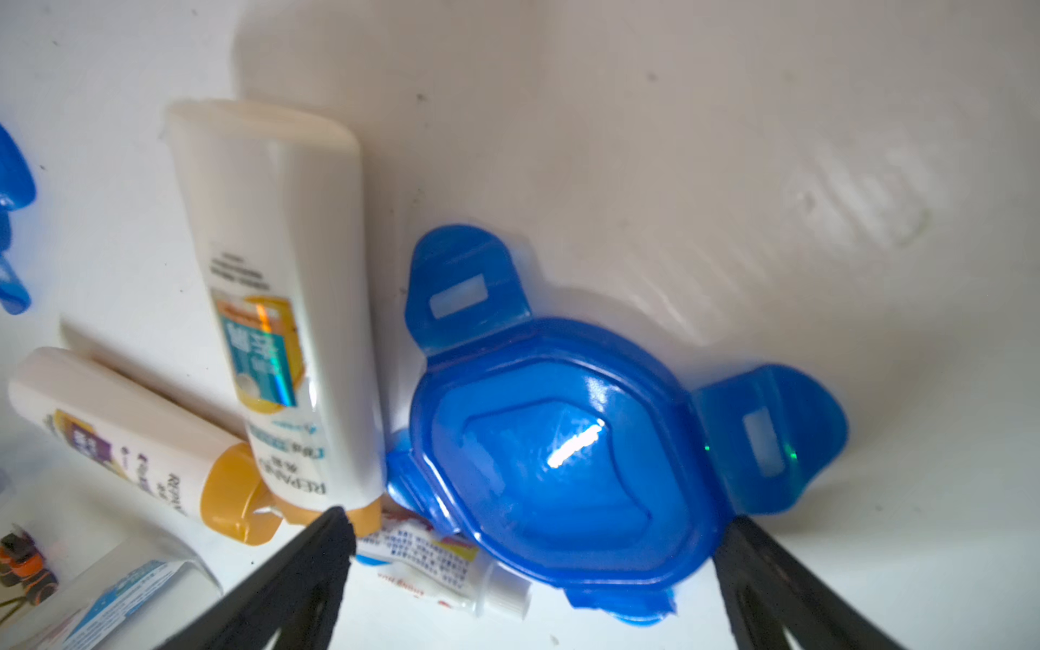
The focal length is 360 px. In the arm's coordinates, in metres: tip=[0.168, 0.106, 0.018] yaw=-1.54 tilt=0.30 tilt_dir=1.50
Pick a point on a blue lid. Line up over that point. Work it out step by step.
Blue lid: pixel (565, 456)
Going straight down, the gripper lands at: (538, 502)
Error right in the image ≈ 0.008 m
Error up in the image ≈ 0.018 m
Image right, in the arm's axes = (cos(yaw), sin(yaw)) = (cos(-1.54), sin(-1.54)) = (0.031, -1.000)
Image up, in the arm's axes = (-sin(yaw), cos(yaw)) = (1.000, 0.031)
Move = error right × image right + error up × image up = 0.008 × (0.031, -1.000) + 0.018 × (1.000, 0.031) = (0.018, -0.007) m
New position = tip + move = (0.168, 0.106) + (0.018, -0.007) = (0.186, 0.099) m
Length of the move = √(0.018² + (-0.007)²) = 0.019 m
Lined up before moving (within 0.02 m)? 0.019 < 0.02, so yes
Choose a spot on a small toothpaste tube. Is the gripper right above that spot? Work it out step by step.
Small toothpaste tube: pixel (439, 567)
Going straight down, the gripper lands at: (538, 502)
Error right in the image ≈ -0.035 m
Error up in the image ≈ -0.043 m
Image right, in the arm's axes = (cos(yaw), sin(yaw)) = (cos(-1.54), sin(-1.54)) = (0.031, -1.000)
Image up, in the arm's axes = (-sin(yaw), cos(yaw)) = (1.000, 0.031)
Move = error right × image right + error up × image up = -0.035 × (0.031, -1.000) + (-0.043) × (1.000, 0.031) = (-0.044, 0.034) m
New position = tip + move = (0.168, 0.106) + (-0.044, 0.034) = (0.124, 0.140) m
Length of the move = √((-0.044)² + 0.034²) = 0.056 m
Lined up (within 0.02 m)? 0.056 ≥ 0.02, so no
